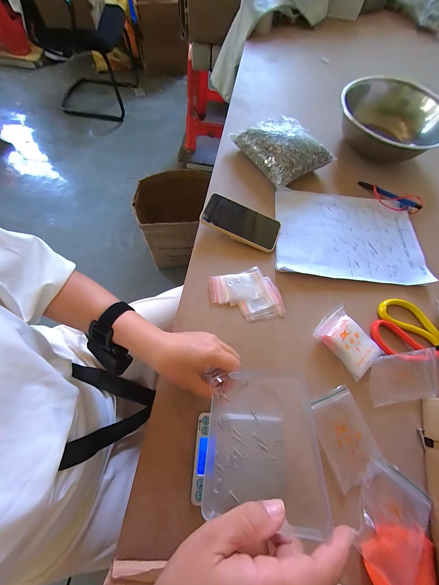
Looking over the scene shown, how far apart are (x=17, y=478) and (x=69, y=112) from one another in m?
2.350

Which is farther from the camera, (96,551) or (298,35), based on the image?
(298,35)

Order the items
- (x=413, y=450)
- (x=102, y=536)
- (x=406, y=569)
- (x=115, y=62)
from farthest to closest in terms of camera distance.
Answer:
(x=115, y=62) > (x=102, y=536) > (x=413, y=450) > (x=406, y=569)

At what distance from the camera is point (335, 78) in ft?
2.322

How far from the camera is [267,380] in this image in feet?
0.869

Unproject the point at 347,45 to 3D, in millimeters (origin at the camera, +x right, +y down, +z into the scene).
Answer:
(429, -824, 708)

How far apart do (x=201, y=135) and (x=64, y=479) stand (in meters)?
1.671

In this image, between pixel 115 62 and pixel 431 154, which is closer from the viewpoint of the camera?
pixel 431 154

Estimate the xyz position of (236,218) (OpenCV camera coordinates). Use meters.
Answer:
(0.036, -0.149, 0.425)

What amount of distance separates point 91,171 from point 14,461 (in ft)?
5.897

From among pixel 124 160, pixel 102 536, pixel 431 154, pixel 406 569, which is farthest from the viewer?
pixel 124 160

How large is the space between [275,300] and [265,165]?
0.309m

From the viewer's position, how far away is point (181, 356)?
264 millimetres

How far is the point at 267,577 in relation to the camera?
138 millimetres

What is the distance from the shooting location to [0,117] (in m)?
1.649

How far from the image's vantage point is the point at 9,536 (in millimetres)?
166

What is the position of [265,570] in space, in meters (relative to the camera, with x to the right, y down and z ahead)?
(0.031, 0.188, 0.141)

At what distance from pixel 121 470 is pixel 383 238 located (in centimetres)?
70.0

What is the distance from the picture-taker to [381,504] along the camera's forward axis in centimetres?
28.3

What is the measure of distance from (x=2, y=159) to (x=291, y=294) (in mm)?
2217

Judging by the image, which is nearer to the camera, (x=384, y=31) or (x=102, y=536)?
(x=102, y=536)

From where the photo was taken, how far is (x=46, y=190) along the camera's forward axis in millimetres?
1390

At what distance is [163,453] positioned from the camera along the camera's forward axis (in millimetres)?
293
